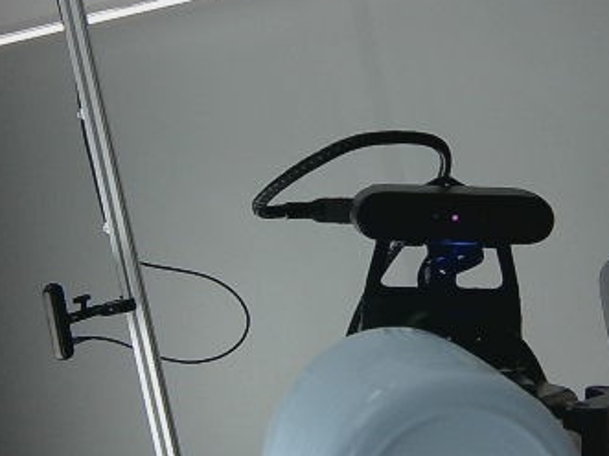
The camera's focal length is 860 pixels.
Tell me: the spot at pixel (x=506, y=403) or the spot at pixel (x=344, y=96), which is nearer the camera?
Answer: The spot at pixel (x=506, y=403).
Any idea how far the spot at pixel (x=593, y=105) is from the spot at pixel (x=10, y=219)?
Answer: 175 cm.
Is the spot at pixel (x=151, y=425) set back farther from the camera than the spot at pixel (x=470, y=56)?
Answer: No.
